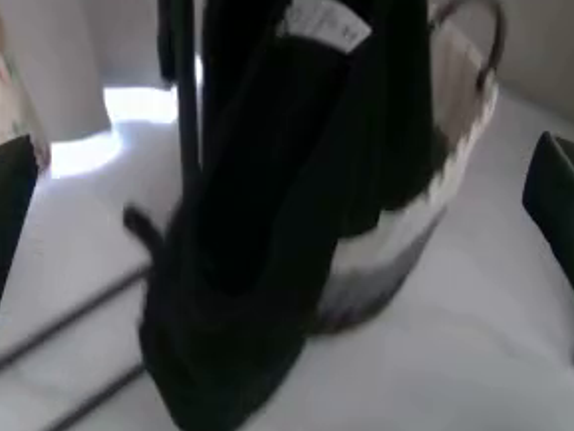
Of the two, the spot at (277, 410) and the spot at (92, 66), the farther is the spot at (92, 66).
Of the two, the spot at (177, 32) and the spot at (44, 247), the farther is the spot at (44, 247).
Of the two, the spot at (435, 356) and the spot at (481, 102), the farther is the spot at (435, 356).
The vector from the spot at (435, 356) to the spot at (44, 247) has a length of 68.6 centimetres.
The camera is separated from the spot at (410, 402) by 101.1 centimetres.
Taking depth into account, the spot at (410, 402) and the spot at (92, 66) are 87.2 centimetres apart.
